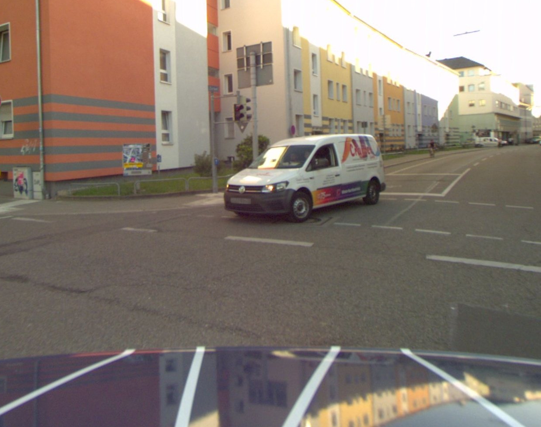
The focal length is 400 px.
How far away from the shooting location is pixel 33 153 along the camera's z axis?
1200 cm

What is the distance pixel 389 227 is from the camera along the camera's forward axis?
8360mm

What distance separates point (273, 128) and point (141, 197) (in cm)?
1285

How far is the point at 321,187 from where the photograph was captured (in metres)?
8.59

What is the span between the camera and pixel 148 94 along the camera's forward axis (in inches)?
617

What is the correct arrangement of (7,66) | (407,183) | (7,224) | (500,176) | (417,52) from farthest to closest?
(417,52), (500,176), (407,183), (7,66), (7,224)

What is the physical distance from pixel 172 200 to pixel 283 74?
13.3m

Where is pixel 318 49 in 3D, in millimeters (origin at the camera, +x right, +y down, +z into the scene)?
(3218, -11207, 26899)

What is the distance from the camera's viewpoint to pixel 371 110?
37.9 meters

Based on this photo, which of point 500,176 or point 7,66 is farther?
point 500,176

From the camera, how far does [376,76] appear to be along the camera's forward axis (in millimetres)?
38824

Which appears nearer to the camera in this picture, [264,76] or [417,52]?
[264,76]

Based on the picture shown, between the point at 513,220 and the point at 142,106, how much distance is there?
1268 centimetres

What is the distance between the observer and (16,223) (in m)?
9.21

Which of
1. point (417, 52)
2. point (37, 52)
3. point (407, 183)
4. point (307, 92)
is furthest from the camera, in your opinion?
point (417, 52)

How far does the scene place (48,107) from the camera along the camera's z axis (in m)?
11.4

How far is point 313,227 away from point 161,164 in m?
9.81

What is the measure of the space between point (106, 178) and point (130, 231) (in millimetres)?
6955

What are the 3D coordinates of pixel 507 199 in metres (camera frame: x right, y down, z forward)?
(6.34, -0.50, 12.39)

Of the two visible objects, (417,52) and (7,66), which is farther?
(417,52)

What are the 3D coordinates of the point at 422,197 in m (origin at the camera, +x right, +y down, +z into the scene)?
(4.21, -0.54, 12.46)

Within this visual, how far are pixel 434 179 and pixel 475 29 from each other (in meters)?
16.4

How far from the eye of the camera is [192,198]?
12935mm
